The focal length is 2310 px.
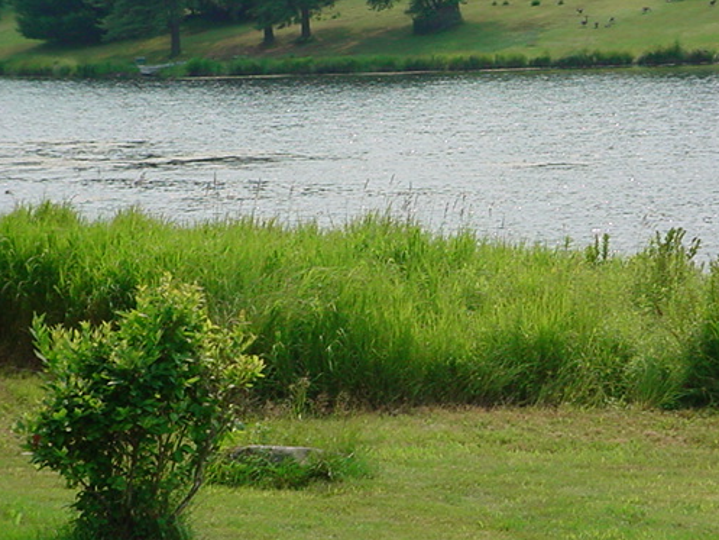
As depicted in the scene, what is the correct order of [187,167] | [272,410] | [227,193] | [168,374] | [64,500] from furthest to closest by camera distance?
[187,167] → [227,193] → [272,410] → [64,500] → [168,374]

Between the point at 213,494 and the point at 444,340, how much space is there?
8377 millimetres

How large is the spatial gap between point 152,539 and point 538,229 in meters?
38.2

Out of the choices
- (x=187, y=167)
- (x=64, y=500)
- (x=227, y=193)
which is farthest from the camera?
(x=187, y=167)

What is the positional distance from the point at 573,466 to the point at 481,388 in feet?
18.5

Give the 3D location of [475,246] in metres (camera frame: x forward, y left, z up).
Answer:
(31.17, -1.56, 0.31)

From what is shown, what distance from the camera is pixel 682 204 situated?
55700 mm

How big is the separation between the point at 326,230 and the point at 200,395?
22.1 meters

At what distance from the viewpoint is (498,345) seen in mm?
23835

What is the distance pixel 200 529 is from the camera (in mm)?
13503

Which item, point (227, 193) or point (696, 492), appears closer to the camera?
point (696, 492)

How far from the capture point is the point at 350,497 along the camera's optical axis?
15.5m

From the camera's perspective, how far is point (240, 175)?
6969cm

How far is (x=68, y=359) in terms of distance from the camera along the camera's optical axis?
12.1 meters

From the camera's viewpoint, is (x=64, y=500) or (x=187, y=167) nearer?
(x=64, y=500)

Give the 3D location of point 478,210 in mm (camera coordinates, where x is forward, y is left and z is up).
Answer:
(55824, -2873, 1436)

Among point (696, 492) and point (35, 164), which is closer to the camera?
point (696, 492)

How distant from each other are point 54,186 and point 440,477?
2012 inches

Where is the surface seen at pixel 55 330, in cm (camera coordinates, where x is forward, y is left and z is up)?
(1230, 162, -32)

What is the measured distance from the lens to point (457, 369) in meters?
23.5

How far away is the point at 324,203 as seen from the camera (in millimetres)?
58932

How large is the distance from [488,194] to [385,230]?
96.1ft

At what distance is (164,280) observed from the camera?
1250cm
